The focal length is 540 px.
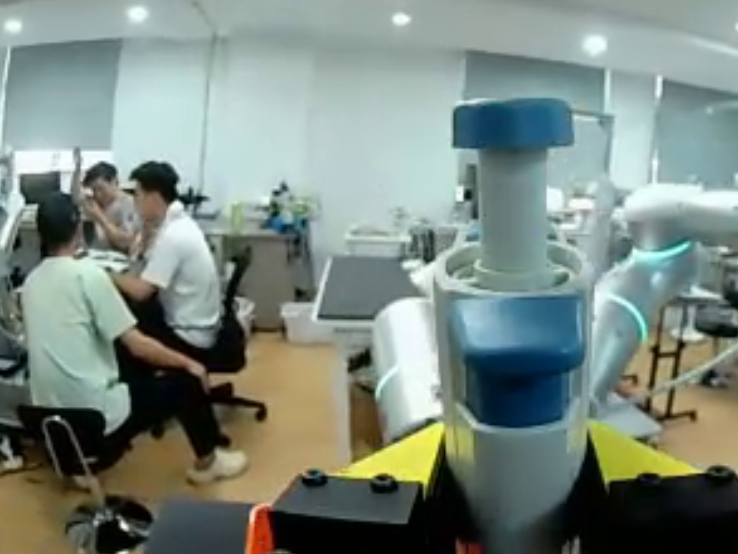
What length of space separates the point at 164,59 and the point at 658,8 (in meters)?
4.67

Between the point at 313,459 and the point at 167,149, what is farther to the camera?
the point at 167,149

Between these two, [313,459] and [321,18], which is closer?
[313,459]

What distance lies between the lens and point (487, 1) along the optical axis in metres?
3.48

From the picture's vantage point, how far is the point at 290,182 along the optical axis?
5.12 metres

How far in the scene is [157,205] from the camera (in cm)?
231.6

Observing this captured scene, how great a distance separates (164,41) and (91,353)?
175.20 inches

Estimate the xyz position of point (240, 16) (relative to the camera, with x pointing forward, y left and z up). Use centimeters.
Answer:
(425.5, 125.3, 221.9)

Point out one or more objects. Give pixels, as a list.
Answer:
- pipette (510, 353)

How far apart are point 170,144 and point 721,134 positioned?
20.963 ft

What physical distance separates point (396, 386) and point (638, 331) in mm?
380

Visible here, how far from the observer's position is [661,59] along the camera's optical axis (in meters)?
4.49

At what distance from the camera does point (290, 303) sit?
4053 mm

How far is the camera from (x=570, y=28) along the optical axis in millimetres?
4006

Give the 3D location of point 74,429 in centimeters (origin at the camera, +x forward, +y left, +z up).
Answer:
(141.1, 92.5, -46.6)

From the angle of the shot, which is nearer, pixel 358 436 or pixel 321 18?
pixel 358 436

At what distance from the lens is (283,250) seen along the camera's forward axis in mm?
3949

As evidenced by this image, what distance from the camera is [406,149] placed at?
532.1 centimetres
